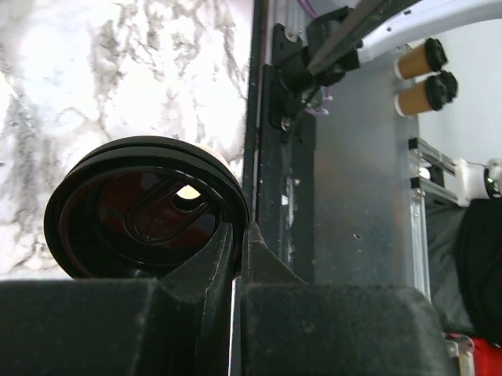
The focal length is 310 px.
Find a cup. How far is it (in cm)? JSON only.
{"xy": [426, 59], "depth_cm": 78.2}
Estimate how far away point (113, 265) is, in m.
0.155
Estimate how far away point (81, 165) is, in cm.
12.0
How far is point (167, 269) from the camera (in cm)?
16.4
